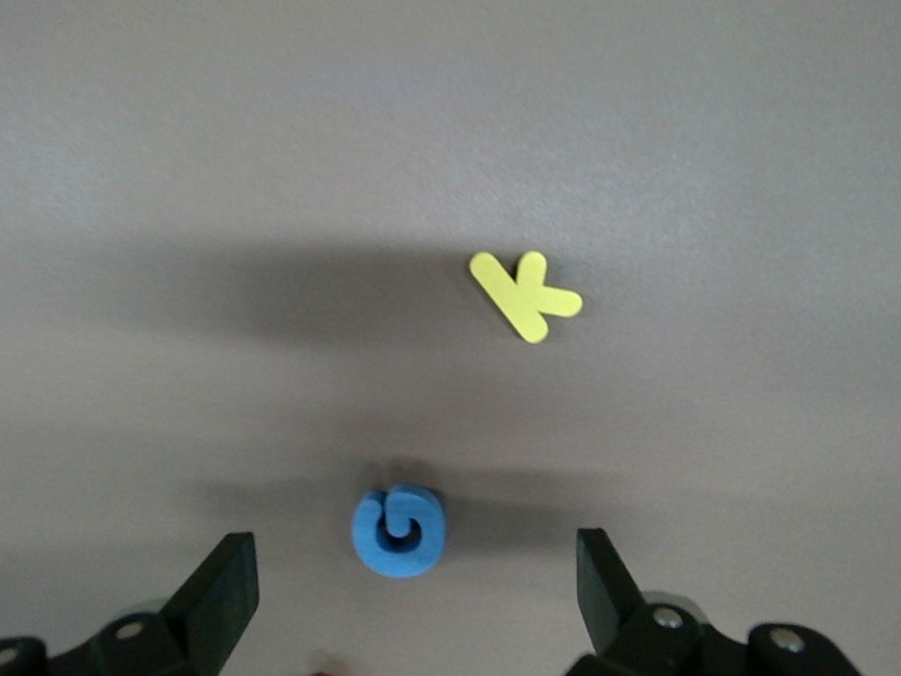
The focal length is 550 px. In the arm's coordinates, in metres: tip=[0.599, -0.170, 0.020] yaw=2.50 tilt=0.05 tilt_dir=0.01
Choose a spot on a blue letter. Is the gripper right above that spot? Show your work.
Blue letter: at (399, 530)
Going straight down, the gripper lands at: (423, 509)
Gap right in the picture ≈ -0.009 m
Gap up in the picture ≈ -0.008 m
Picture right, in the arm's axes = (cos(yaw), sin(yaw)) = (cos(2.50), sin(2.50)) = (-0.801, 0.598)
Picture up, in the arm's axes = (-sin(yaw), cos(yaw)) = (-0.598, -0.801)
Move = gap right × picture right + gap up × picture up = -0.009 × (-0.801, 0.598) + (-0.008) × (-0.598, -0.801) = (0.012, 0.001) m
Target = tip + move = (0.599, -0.170) + (0.012, 0.001) = (0.611, -0.169) m
Distance to move = √(0.012² + 0.001²) = 0.012 m
Lined up (within 0.02 m)? 0.012 < 0.02, so yes
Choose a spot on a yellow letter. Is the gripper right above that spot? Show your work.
Yellow letter: at (525, 290)
Going straight down, the gripper lands at: (423, 509)
Gap right in the picture ≈ 0.033 m
Gap up in the picture ≈ 0.073 m
Picture right, in the arm's axes = (cos(yaw), sin(yaw)) = (cos(2.50), sin(2.50)) = (-0.801, 0.598)
Picture up, in the arm's axes = (-sin(yaw), cos(yaw)) = (-0.598, -0.801)
Move = gap right × picture right + gap up × picture up = 0.033 × (-0.801, 0.598) + 0.073 × (-0.598, -0.801) = (-0.070, -0.039) m
Target = tip + move = (0.599, -0.170) + (-0.070, -0.039) = (0.529, -0.209) m
Distance to move = √((-0.070)² + (-0.039)²) = 0.080 m
Lined up (within 0.02 m)? 0.080 ≥ 0.02, so no
